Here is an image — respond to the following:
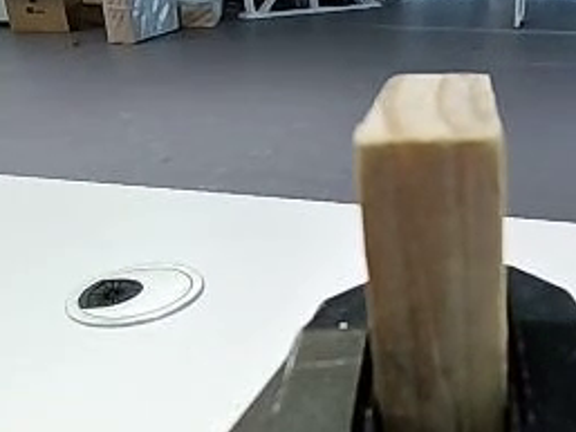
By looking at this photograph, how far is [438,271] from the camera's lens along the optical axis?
6.1cm

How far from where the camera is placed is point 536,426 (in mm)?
58

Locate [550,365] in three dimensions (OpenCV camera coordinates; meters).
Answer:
(0.026, 0.015, 0.065)

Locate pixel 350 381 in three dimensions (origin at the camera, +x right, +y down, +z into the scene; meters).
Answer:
(0.006, 0.017, 0.067)

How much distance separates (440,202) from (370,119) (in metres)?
0.011

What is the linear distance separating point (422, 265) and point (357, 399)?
0.016 metres

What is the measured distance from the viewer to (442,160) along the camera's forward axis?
0.059m

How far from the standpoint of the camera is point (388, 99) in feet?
0.235

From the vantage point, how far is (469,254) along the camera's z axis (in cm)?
6.0

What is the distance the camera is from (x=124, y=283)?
0.961 ft

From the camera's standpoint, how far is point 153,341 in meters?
0.255

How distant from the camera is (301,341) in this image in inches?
2.96

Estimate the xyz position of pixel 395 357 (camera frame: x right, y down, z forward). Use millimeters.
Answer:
(10, 13, 63)

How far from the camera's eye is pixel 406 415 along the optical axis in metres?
0.064
